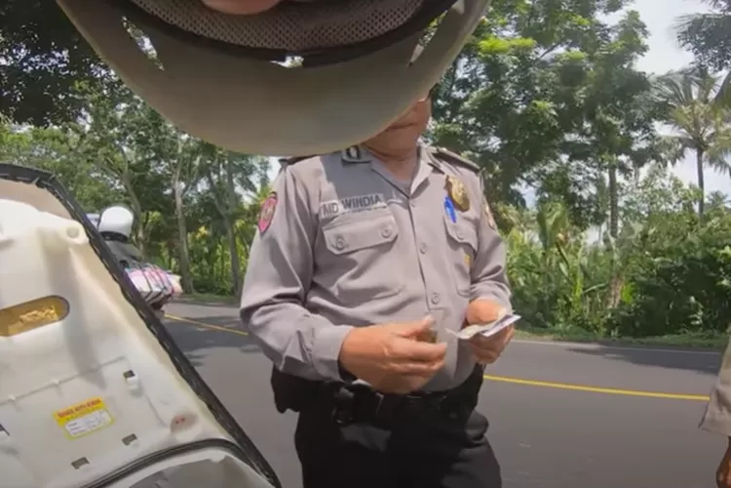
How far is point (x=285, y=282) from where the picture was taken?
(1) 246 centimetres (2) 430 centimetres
(1)
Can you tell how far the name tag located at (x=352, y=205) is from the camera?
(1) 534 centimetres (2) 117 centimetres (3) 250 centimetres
(3)
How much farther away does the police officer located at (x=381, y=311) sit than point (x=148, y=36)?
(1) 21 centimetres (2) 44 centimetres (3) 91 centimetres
(3)
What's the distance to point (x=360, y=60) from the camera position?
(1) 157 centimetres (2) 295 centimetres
(1)
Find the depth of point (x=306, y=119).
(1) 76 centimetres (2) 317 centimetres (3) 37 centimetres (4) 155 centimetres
(4)
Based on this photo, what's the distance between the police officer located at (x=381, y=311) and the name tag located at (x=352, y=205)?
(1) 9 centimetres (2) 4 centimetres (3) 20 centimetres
(3)
